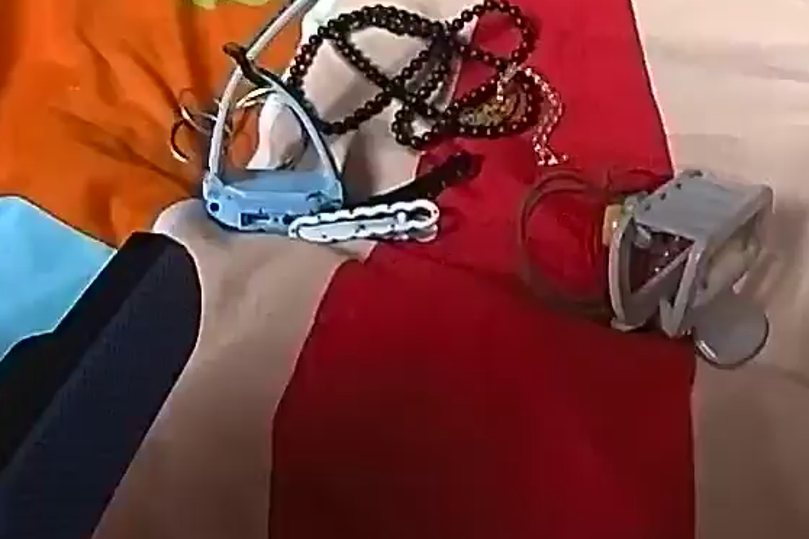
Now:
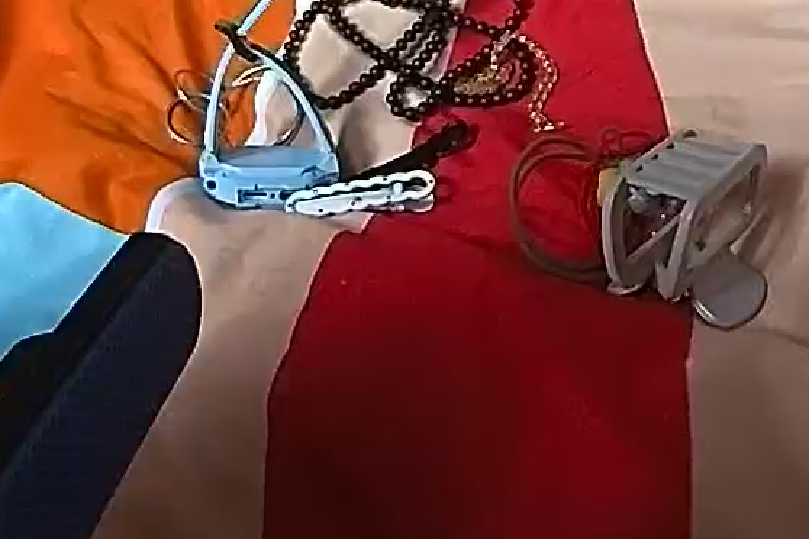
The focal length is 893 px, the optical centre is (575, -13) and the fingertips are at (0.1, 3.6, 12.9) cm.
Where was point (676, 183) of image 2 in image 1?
[683, 222]
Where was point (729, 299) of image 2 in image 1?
[732, 338]
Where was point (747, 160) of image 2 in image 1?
[753, 200]
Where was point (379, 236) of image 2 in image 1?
[383, 265]
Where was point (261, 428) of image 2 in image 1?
[265, 454]
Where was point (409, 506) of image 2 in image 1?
[413, 536]
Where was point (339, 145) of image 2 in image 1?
[344, 171]
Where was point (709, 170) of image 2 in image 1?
[716, 209]
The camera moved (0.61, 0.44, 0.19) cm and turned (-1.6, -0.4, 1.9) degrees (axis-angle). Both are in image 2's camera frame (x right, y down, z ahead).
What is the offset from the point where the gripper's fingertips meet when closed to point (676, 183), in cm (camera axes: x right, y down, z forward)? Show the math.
Same point in image 1: (683, 222)
Lens distortion: small
Corrected for the turn = (683, 222) rotated by (1.6, 0.4, -1.9) degrees = (696, 192)
Parallax in x = 696 - 676 = 20 px
Pixels from centre = 696 - 575 = 121 px
Depth = (focal length · move right - pixels from centre · move ahead) / parallax = (893 · 0.61 - 121 · 0.19) / 20 = (544.73 - 22.99) / 20 = 521.74 / 20 = 26.1 cm
Right of the camera ≈ 3.0 cm
Down from the camera ≈ 5.9 cm
Offset = (right, down, depth) - fingertips = (3.0, 5.9, 26.1) - (0.1, 3.6, 12.9) = (2.9, 2.3, 13.2) cm
Between the fingers? no
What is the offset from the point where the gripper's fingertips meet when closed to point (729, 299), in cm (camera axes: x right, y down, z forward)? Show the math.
Same point in image 1: (732, 338)
Lens distortion: too large to triangulate
Depth by eye ≈ 26.2 cm
Right of the camera ≈ 4.8 cm
Down from the camera ≈ 9.7 cm
Offset = (right, down, depth) - fingertips = (4.8, 9.7, 26.2) - (0.1, 3.6, 12.9) = (4.7, 6.1, 13.3) cm
Between the fingers? no
